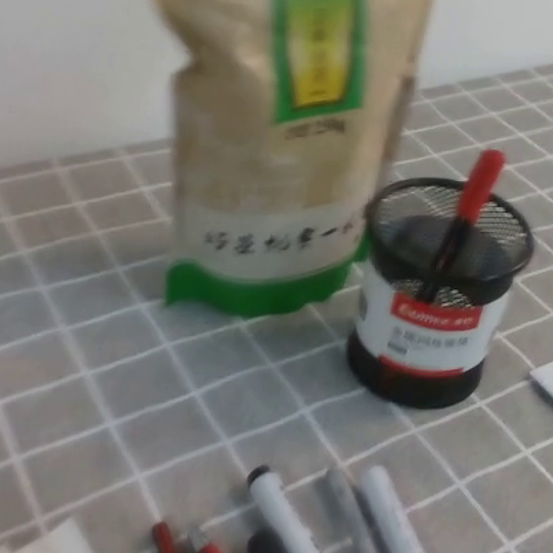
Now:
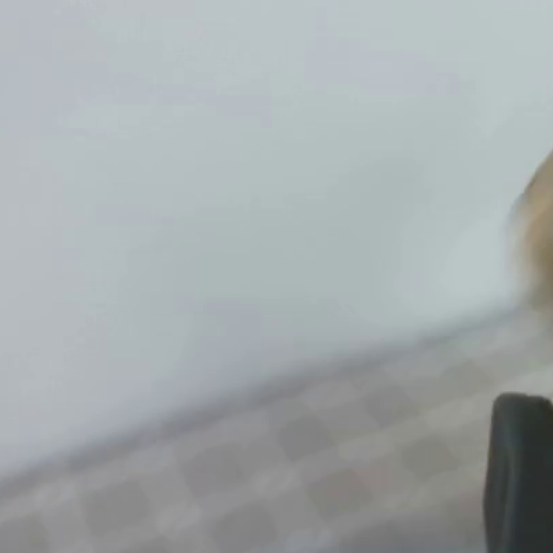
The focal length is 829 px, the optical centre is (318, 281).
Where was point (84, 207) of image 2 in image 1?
out of view
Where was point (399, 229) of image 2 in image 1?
[106, 87]
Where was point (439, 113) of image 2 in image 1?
[135, 4]
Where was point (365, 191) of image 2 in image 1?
[80, 51]
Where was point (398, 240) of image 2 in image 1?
[104, 95]
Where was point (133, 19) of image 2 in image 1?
out of view
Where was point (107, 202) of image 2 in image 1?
out of view
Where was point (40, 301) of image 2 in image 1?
out of view
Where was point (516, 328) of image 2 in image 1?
hidden
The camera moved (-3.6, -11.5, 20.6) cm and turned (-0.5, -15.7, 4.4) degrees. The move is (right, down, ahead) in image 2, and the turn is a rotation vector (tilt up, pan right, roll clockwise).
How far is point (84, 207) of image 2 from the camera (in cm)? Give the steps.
Match in image 1: out of view, so can't triangulate
Estimated depth ≈ 34.4 cm
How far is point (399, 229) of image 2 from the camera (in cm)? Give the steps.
Match in image 1: (106, 87)
Lens distortion: small
With the camera's turn undone = (106, 87) rotated by (0.5, 15.7, -4.4) degrees = (323, 94)
Shift in y = 94 − 229 = -135 px
Pixels from centre = 94 − 281 = -187 px
Depth = (focal length × move down − pixels from centre × move ahead) / shift = (829 × (-11.5) − (-187) × 20.6) / (-135) = (-9533.5 − (-3852.2)) / (-135) = -5681.3 / (-135) = 42.1 cm
